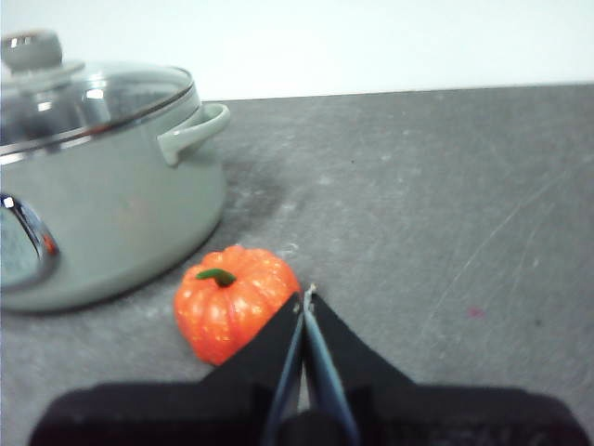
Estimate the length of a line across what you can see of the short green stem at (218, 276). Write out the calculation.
True span ≈ 2.1 cm
Opposite edges: (201, 271), (233, 281)
Span in pixels = sqrt((233 - 201)^2 + (281 - 271)^2) = 34 px
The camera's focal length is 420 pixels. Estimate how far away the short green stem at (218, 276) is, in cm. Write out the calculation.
Distance = focal length * true span / span in pixels = 420 * 2.1 / 34 = 25.9 cm
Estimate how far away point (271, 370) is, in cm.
8.3
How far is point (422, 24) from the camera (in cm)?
68.3
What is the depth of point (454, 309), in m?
0.290
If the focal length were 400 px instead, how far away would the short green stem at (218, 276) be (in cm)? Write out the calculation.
Distance = focal length * true span / span in pixels = 400 * 2.1 / 34 = 24.7 cm
